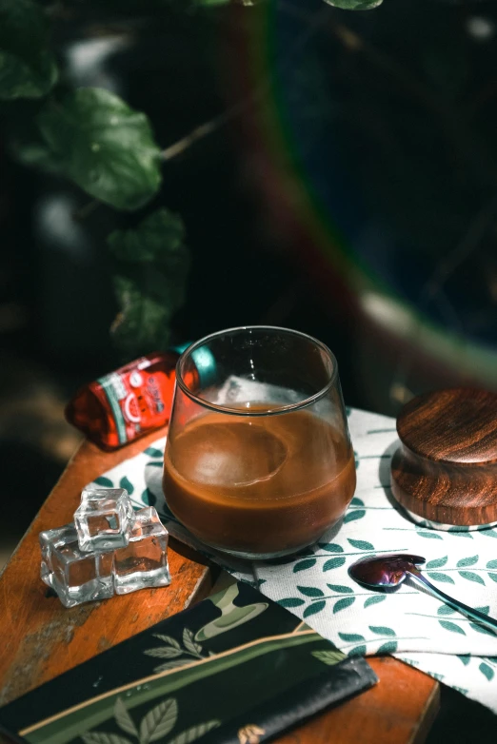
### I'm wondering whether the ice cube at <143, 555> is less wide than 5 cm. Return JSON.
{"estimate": true}

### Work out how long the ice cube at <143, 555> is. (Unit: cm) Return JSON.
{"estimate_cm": 3.9}

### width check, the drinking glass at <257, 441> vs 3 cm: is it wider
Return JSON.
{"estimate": true}

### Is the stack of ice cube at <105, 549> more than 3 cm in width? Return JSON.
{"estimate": true}

